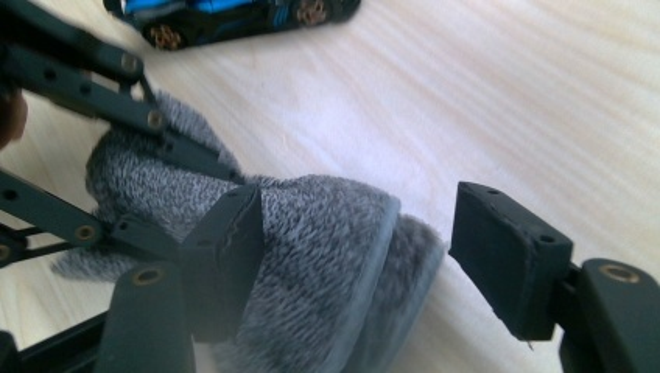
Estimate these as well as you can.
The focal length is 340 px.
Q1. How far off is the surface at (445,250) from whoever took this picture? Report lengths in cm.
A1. 13.9 cm

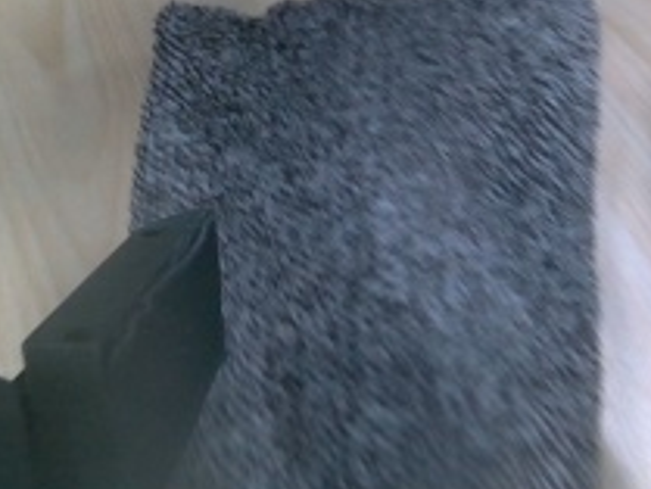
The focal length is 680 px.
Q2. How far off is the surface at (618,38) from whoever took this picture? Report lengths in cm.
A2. 17.5 cm

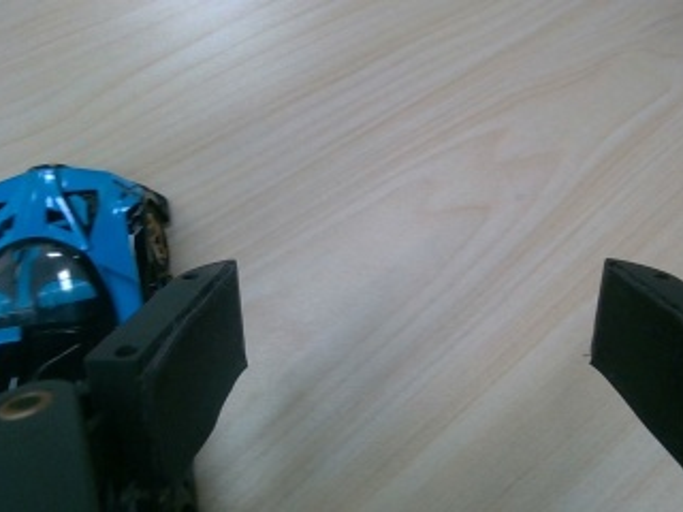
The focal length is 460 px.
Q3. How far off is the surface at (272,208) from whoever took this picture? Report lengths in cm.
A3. 16.9 cm

